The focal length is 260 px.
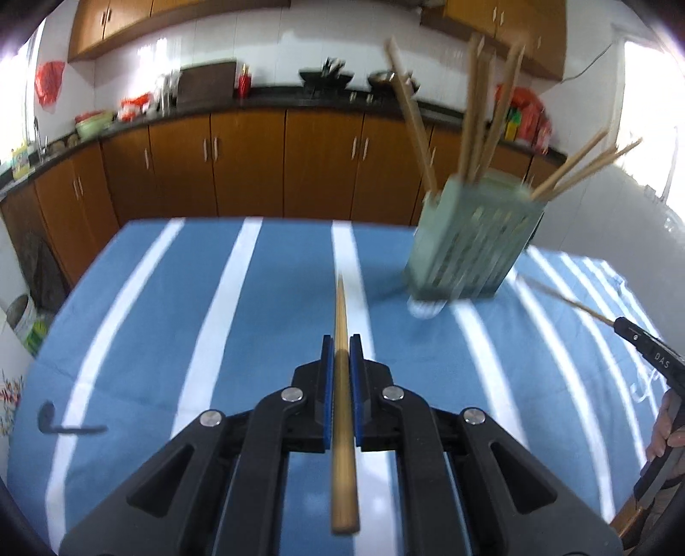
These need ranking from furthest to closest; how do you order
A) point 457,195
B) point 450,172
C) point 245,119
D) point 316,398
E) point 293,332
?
point 450,172 > point 245,119 > point 293,332 > point 457,195 > point 316,398

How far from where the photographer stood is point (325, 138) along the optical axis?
1.168 m

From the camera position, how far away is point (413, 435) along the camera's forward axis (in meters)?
0.059

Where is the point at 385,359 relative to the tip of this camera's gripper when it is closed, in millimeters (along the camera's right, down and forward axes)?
(39, 37, 92)

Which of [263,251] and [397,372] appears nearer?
[397,372]

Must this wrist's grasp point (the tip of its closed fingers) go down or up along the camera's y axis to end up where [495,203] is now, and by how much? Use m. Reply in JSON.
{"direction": "up", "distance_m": 0.104}

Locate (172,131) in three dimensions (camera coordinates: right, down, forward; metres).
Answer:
(-0.862, -0.755, 0.979)

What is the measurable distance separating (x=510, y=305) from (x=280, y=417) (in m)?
0.336

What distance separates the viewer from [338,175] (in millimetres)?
1311

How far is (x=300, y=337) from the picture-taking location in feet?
0.761

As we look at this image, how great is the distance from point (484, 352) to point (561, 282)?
11.83 inches

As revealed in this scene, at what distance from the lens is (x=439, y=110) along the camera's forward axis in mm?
1547

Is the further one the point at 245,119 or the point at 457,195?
the point at 245,119

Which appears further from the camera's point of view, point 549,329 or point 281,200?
point 281,200

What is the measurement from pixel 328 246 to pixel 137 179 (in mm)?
1476

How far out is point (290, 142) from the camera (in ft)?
3.788

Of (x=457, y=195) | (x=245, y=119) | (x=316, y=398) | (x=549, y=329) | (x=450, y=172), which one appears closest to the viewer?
(x=316, y=398)

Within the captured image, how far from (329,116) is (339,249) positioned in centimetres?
105.9

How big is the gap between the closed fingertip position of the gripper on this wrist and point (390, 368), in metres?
0.106

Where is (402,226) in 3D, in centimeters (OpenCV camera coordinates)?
(37.3, -32.3, 156.9)

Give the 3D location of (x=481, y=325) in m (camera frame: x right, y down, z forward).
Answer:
(0.159, 0.053, 0.266)

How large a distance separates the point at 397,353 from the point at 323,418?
17.3 cm

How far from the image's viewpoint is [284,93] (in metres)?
1.351

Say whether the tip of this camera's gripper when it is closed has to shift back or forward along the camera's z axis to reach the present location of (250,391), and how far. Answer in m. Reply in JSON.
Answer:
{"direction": "forward", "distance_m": 0.054}

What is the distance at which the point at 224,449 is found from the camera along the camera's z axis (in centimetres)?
5.6

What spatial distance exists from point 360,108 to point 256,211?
784 mm

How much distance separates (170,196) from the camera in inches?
47.72
